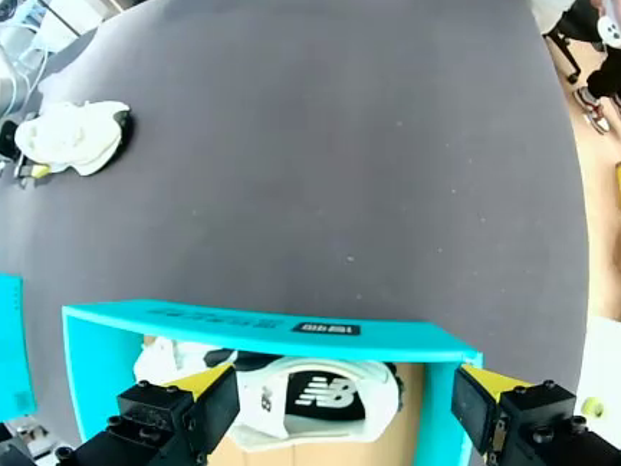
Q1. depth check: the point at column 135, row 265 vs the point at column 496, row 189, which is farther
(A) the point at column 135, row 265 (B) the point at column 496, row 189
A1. A

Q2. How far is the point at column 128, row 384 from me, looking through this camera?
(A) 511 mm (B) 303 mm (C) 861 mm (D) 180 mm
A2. B

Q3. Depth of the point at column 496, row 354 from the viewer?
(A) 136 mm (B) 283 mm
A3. B

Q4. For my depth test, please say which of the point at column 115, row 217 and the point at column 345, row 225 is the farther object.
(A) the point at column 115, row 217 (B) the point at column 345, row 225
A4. A

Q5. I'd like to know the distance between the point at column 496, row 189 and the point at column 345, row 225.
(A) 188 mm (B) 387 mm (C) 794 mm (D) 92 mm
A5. A

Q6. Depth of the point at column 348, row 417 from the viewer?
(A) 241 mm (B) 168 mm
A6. A

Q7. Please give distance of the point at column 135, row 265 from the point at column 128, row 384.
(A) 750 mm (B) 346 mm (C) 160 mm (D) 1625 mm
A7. C

